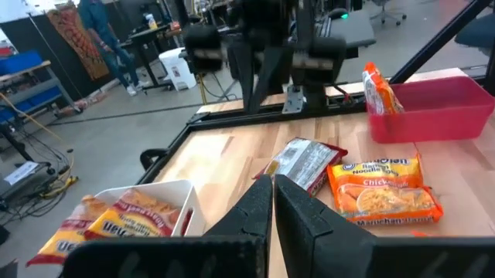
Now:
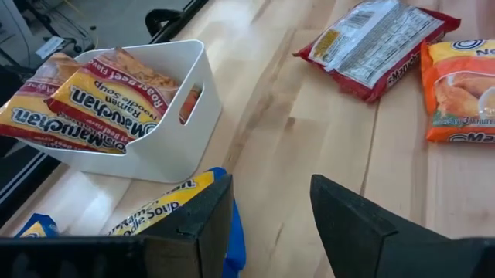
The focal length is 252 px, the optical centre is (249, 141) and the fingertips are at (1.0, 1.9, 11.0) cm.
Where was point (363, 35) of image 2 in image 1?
[293, 164]
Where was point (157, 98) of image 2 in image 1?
[160, 220]
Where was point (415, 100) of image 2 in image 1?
[331, 201]
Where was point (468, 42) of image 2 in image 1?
[349, 165]
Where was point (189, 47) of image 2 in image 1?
[182, 184]
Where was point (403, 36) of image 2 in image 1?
[315, 163]
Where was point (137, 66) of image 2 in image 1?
[145, 199]
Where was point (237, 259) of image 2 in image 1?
out of view
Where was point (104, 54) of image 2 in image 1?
[126, 194]
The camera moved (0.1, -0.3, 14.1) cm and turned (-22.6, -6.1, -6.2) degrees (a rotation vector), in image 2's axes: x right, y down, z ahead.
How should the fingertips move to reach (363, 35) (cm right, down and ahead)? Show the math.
In image 1: (293, 164)
Lens distortion: small, but the parallax is too slight for a reliable depth
Depth by eye: about 27.4 cm
Right of the camera: about 12.6 cm
Down from the camera: about -11.6 cm
Offset = (right, down, depth) - fingertips = (12.6, -11.6, 27.4) - (1.0, 1.9, 11.0) = (11.6, -13.5, 16.4) cm
If I closed now, would that point be between the fingertips? no
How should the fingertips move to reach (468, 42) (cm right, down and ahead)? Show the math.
In image 1: (349, 165)
Lens distortion: small
Corrected for the turn = (349, 165) rotated by (22.6, 6.1, 6.2) degrees = (388, 75)
Parallax in x = 388 - 468 = -80 px
Pixels from centre = 388 - 249 = 139 px
Depth = (focal length * move right - pixels from centre * move ahead) / parallax = (252 * 0.1 - 139 * 14.1) / (-80) = (25.2 - 1959.9) / (-80) = -1934.7 / (-80) = 24.2 cm
Right of the camera: about 21.3 cm
Down from the camera: about -9.6 cm
Offset = (right, down, depth) - fingertips = (21.3, -9.6, 24.2) - (1.0, 1.9, 11.0) = (20.3, -11.5, 13.2) cm
If I closed now, would that point be between the fingertips? no
